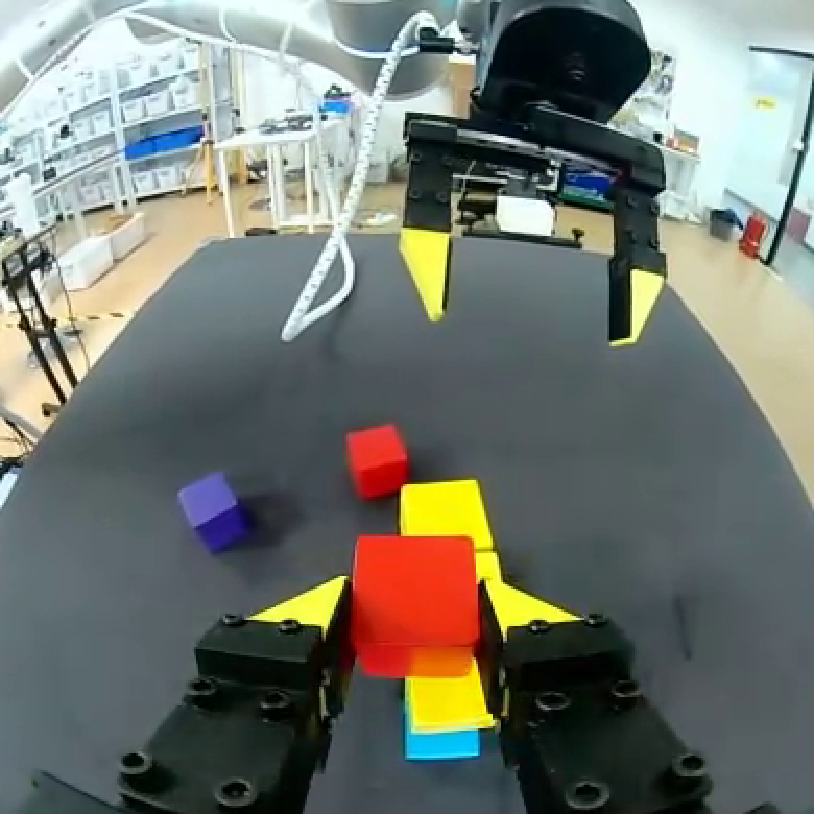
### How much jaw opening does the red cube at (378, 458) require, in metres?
0.034 metres

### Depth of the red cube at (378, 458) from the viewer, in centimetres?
25.6 centimetres

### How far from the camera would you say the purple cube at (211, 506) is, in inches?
8.7 inches

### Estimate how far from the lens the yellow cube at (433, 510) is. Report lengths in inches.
6.4 inches

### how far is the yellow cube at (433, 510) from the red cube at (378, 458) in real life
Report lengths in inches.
3.9 inches

